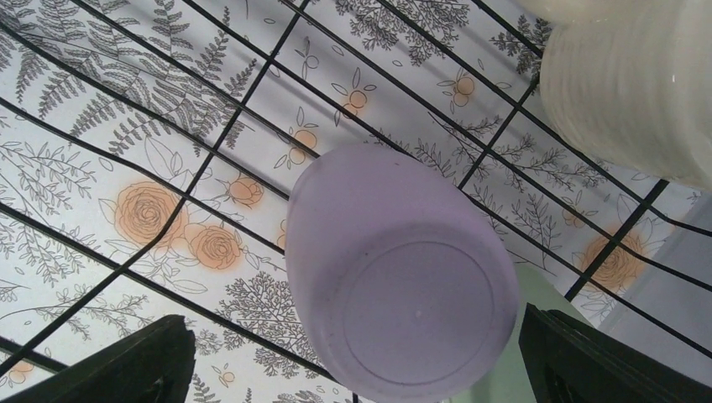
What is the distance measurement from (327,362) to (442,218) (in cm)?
4.5

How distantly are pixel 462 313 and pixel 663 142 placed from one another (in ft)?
0.32

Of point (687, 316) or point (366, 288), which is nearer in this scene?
point (366, 288)

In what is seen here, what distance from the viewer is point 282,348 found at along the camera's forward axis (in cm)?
23.4

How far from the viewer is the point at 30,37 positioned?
7.10 inches

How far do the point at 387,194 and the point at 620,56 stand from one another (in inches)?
4.13

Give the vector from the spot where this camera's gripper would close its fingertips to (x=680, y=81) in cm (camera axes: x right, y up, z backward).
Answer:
(9.4, 7.0, -1.1)

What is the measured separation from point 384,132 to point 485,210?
8.0cm

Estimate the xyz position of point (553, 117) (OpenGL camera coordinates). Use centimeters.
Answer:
(10.2, 4.5, -18.6)

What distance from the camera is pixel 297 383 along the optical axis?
242 millimetres

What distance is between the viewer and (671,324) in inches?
9.84

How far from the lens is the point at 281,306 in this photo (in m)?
0.23

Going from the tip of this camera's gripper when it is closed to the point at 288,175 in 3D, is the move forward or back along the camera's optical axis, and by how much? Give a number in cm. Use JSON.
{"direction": "forward", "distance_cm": 11.3}

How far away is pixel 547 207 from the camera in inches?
8.85

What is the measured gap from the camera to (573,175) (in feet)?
0.72

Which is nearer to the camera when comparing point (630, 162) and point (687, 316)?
point (630, 162)

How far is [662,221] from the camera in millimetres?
233

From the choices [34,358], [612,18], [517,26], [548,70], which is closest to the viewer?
[612,18]

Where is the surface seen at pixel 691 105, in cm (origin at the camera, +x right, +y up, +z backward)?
(10.0, 3.0, -10.7)

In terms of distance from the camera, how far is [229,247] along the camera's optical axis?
0.21 m

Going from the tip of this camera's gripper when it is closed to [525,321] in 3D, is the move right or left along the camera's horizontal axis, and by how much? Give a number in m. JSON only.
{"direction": "right", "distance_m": 0.042}

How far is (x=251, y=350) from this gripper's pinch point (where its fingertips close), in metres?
0.17

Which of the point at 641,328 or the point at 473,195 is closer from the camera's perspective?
the point at 473,195

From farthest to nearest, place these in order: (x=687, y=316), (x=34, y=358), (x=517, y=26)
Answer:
(x=687, y=316), (x=34, y=358), (x=517, y=26)

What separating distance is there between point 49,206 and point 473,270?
232 millimetres

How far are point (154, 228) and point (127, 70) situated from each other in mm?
87

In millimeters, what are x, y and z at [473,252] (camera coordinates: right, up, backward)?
(27, -11, -85)
